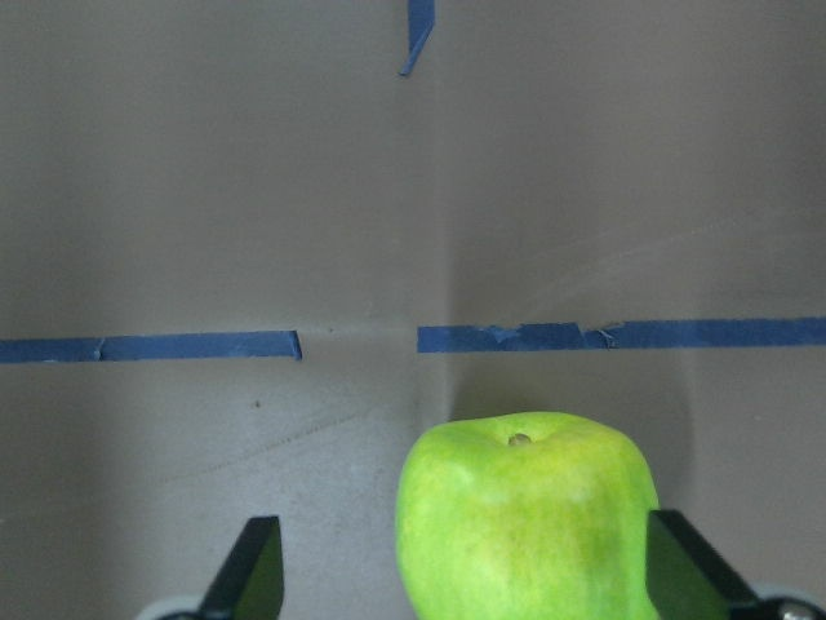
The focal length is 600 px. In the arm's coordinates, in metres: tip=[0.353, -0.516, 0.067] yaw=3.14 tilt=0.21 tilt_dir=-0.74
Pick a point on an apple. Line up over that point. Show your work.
Apple: at (523, 509)
Where the gripper would land: (462, 514)
Error right in the picture ≈ 0.016 m
Error up in the picture ≈ 0.003 m
Picture right, in the arm's axes = (cos(yaw), sin(yaw)) = (cos(3.14), sin(3.14)) = (-1.000, 0.002)
Picture up, in the arm's axes = (-sin(yaw), cos(yaw)) = (-0.002, -1.000)
Move = error right × picture right + error up × picture up = 0.016 × (-1.000, 0.002) + 0.003 × (-0.002, -1.000) = (-0.016, -0.003) m
New position = tip + move = (0.353, -0.516) + (-0.016, -0.003) = (0.337, -0.519) m
Length of the move = √((-0.016)² + (-0.003)²) = 0.016 m
Already lined up (within 0.02 m)? 0.016 < 0.02, so yes
